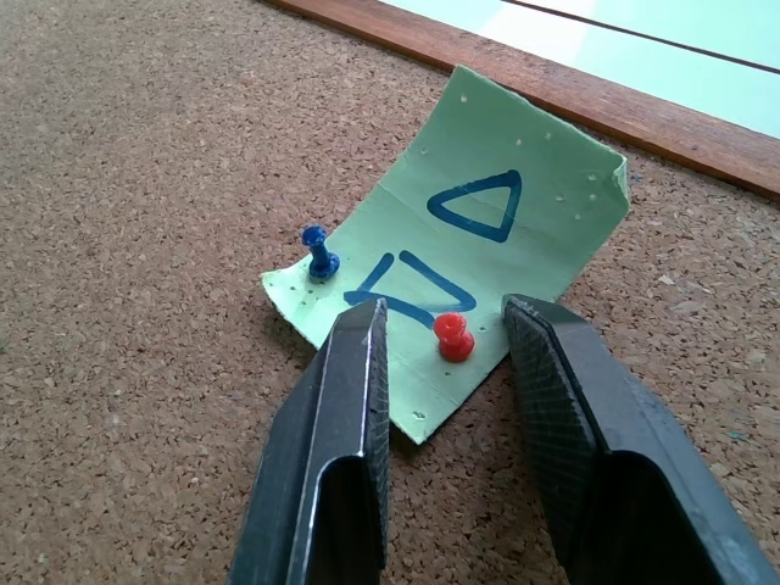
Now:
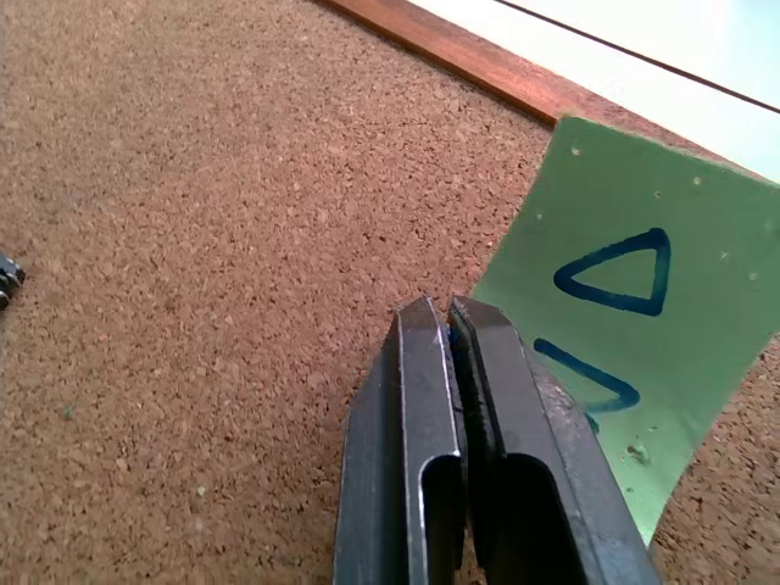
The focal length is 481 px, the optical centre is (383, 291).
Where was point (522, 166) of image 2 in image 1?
[401, 100]
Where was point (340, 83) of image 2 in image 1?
[242, 53]
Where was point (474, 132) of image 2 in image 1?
[360, 77]
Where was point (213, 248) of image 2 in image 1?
[129, 201]
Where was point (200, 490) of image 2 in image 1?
[117, 392]
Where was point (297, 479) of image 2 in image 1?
[200, 374]
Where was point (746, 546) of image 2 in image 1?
hidden
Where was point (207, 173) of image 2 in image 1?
[124, 142]
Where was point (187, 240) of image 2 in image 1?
[105, 198]
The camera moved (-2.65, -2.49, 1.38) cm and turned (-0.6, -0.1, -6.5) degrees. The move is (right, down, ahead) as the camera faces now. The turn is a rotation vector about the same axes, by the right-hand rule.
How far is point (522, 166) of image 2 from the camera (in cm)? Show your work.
In image 1: (401, 100)
Lens distortion: small
Corrected for the turn = (401, 100) rotated by (0.6, 0.1, 6.5) degrees = (424, 97)
Disparity in x = 424 - 522 = -98 px
Pixels from centre = 424 - 383 = 41 px
Depth = (focal length * move right - pixels from centre * move ahead) / disparity = (481 * (-2.65) - 41 * 1.38) / (-98) = (-1274.65 - 56.58) / (-98) = -1331.23 / (-98) = 13.6 cm
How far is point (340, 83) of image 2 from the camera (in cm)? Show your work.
In image 1: (242, 53)
Lens distortion: small
Corrected for the turn = (242, 53) rotated by (0.6, 0.1, 6.5) degrees = (270, 32)
Disparity in x = 270 - 340 = -70 px
Pixels from centre = 270 - 383 = -113 px
Depth = (focal length * move right - pixels from centre * move ahead) / disparity = (481 * (-2.65) - (-113) * 1.38) / (-70) = (-1274.65 - (-155.94)) / (-70) = -1118.71 / (-70) = 16.0 cm
